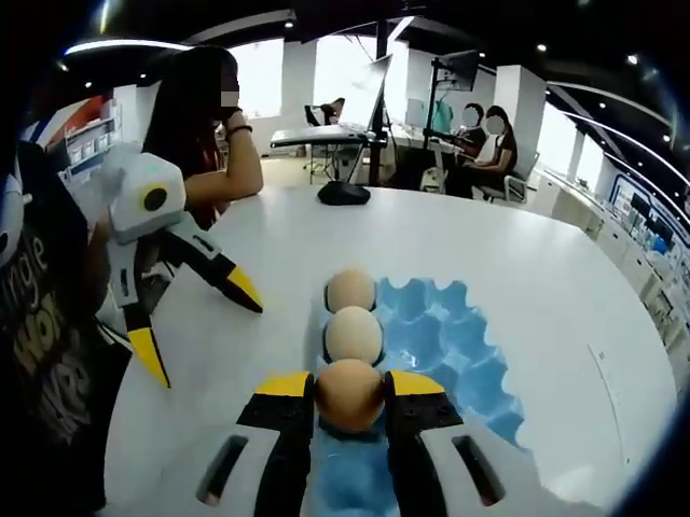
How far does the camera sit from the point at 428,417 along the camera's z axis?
61 millimetres

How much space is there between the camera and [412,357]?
15.6 centimetres

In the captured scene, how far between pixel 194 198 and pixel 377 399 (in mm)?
471

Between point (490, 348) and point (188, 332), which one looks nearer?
point (490, 348)

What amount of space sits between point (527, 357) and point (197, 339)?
13.40 inches

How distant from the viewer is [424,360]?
151mm

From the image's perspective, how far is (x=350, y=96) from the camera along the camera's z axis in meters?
0.637

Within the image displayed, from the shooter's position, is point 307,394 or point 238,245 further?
point 238,245

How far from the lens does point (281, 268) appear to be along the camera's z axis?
0.266m

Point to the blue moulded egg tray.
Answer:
[466,351]

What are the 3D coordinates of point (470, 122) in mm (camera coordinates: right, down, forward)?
(1299, -1543, 1823)

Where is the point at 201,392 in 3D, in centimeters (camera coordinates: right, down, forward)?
(-12.2, 10.4, 13.6)

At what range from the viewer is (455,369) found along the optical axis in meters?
0.134

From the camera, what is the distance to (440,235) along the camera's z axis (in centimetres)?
35.8

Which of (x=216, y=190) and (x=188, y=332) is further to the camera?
(x=216, y=190)

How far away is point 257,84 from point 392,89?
2.563 metres

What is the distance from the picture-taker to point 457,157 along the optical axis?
1737mm

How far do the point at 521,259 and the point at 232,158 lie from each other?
1.924 ft
